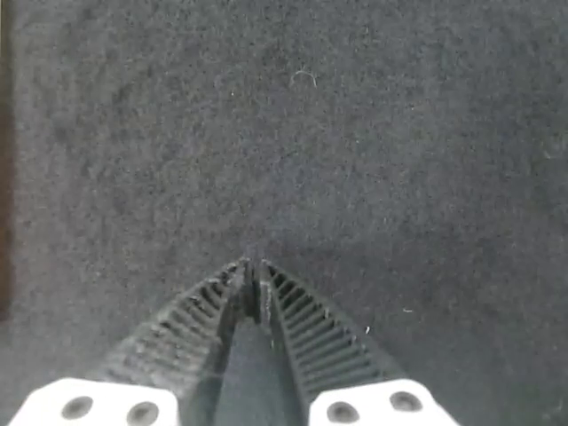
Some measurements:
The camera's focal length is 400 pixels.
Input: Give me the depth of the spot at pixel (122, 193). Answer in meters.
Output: Somewhere near 0.139 m.
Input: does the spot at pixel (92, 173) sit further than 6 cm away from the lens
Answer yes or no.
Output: Yes
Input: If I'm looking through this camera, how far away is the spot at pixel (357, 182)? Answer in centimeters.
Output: About 13.9 cm.
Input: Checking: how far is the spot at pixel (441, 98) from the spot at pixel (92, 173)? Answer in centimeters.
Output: Straight line: 12.5 cm.
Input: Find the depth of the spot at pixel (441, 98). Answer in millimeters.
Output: Its depth is about 143 mm.
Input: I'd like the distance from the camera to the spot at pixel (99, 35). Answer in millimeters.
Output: 144 mm.
